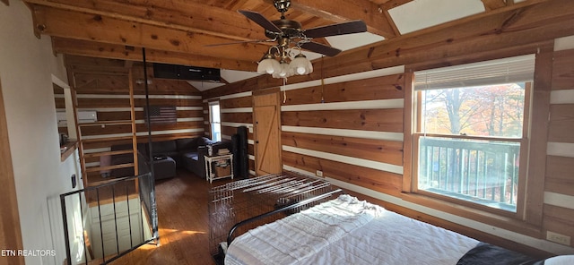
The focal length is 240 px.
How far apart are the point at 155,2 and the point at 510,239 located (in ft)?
12.0

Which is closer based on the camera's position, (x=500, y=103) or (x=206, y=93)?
(x=500, y=103)

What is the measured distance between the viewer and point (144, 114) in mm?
6918

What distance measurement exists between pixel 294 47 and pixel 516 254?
2298mm

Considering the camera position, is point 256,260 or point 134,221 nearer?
point 256,260

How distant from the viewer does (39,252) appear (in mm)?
1734

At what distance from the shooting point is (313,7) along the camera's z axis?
1.78 m

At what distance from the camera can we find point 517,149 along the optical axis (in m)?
2.00

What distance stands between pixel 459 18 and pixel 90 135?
778 centimetres

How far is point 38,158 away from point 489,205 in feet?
12.9

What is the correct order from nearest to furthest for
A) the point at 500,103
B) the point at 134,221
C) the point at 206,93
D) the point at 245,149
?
the point at 500,103
the point at 134,221
the point at 245,149
the point at 206,93

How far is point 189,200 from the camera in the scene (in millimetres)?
4312

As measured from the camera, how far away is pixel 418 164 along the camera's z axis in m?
2.65

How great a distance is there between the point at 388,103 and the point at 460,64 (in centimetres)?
80

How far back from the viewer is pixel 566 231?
179 cm

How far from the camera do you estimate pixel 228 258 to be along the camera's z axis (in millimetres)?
1941

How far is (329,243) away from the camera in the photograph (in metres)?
1.92

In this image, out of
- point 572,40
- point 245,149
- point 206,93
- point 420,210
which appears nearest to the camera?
point 572,40

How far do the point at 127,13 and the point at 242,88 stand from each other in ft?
12.3

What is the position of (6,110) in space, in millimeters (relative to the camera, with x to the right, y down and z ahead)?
(-1692, -133, 1436)

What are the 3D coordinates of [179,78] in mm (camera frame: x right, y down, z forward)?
(-2204, -1116, 4891)

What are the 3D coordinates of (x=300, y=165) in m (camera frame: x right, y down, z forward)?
(0.25, 0.58, 4.25)

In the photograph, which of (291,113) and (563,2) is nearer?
(563,2)
